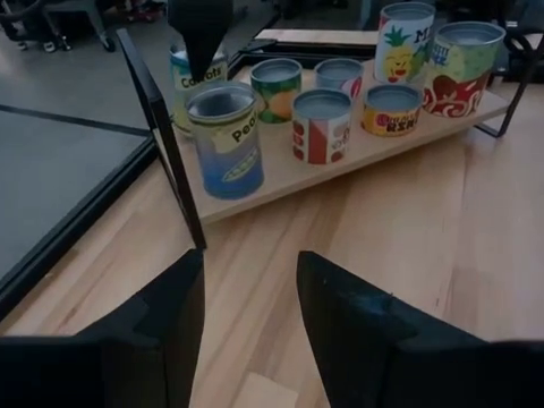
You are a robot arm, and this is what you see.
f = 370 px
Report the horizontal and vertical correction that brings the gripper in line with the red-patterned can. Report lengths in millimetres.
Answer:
It needs 237 mm to the right and 65 mm up.
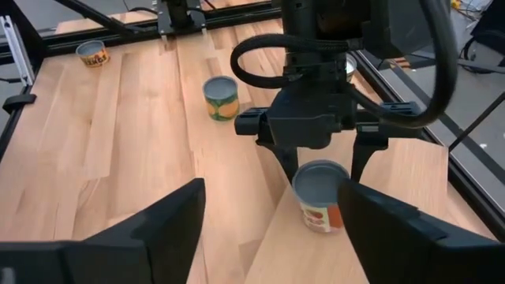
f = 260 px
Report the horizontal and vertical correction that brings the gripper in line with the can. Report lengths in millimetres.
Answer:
It needs 68 mm to the right and 100 mm down.
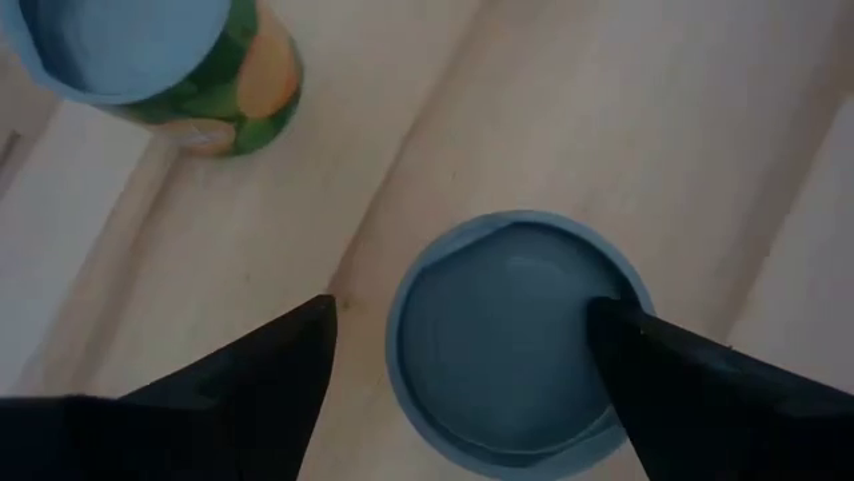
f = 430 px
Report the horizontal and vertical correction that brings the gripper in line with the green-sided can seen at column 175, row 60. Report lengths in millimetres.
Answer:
It needs 78 mm to the left and 63 mm up.
